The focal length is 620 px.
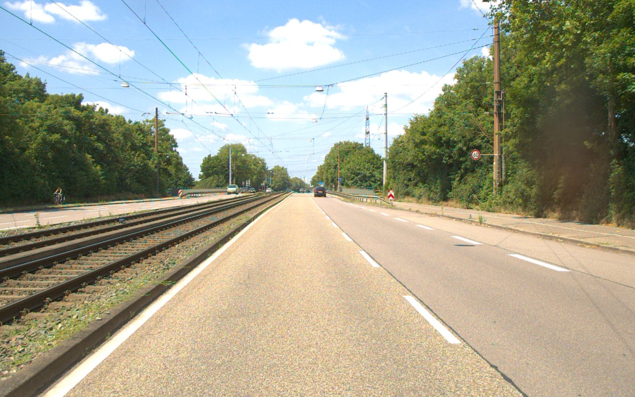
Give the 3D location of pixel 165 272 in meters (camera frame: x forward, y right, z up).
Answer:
(9.98, -2.46, -1.14)

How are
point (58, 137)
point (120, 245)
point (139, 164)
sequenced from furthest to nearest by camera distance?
point (139, 164) > point (58, 137) > point (120, 245)

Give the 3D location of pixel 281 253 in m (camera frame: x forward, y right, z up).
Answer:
(14.34, -0.84, -1.22)

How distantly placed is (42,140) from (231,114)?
27.6m

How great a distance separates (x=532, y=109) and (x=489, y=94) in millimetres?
9734

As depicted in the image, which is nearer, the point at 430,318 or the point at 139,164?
the point at 430,318

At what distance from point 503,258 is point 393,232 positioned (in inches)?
294

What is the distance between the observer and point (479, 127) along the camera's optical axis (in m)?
42.9

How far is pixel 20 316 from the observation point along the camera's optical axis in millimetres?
7101

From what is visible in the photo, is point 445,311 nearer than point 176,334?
No

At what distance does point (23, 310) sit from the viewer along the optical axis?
24.0 feet

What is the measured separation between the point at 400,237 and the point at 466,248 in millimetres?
3724

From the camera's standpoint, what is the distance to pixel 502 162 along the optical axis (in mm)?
37416

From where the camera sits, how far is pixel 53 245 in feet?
51.2

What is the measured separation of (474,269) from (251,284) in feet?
15.6

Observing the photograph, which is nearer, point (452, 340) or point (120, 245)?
point (452, 340)

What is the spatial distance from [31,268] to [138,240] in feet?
21.9

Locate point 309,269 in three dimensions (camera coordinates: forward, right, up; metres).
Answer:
(11.46, -0.15, -1.26)

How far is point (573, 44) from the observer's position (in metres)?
23.3

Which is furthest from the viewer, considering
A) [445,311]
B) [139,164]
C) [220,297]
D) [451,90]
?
[139,164]

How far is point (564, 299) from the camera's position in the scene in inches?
350

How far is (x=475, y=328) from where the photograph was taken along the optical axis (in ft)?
22.8

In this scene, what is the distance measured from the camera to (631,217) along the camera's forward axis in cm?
2288
